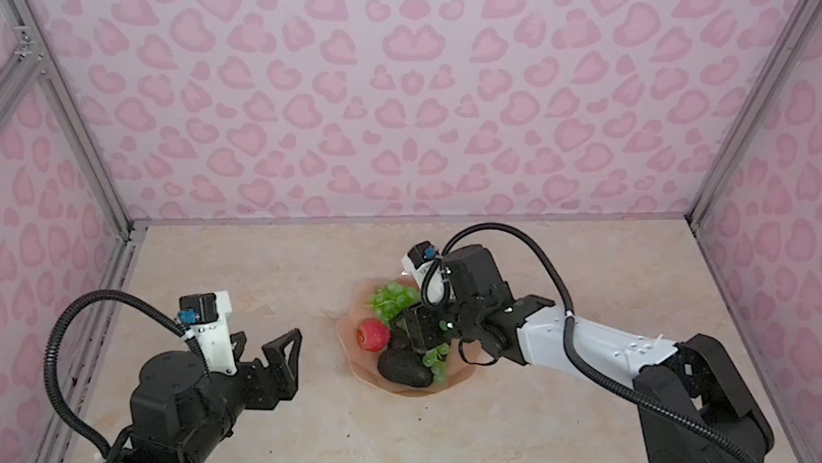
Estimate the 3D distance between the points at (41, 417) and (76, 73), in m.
0.579
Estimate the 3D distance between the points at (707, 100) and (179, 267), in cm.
101.8
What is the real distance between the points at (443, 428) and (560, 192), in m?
0.559
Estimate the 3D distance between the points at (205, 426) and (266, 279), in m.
0.592
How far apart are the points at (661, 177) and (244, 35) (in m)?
0.831
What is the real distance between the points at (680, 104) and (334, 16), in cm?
62.7
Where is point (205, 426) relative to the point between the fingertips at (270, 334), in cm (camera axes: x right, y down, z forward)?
-3.1, 7.0, -17.4
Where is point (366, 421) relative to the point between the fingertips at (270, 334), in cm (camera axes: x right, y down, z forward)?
11.5, 15.9, 20.6
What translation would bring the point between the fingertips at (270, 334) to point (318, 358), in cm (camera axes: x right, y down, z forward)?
3.0, 7.1, 28.3
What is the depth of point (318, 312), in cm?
109.3
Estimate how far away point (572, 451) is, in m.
0.926
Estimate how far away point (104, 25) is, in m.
0.952
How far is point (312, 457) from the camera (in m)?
0.919
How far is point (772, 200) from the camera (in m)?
1.055
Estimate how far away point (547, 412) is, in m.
0.972
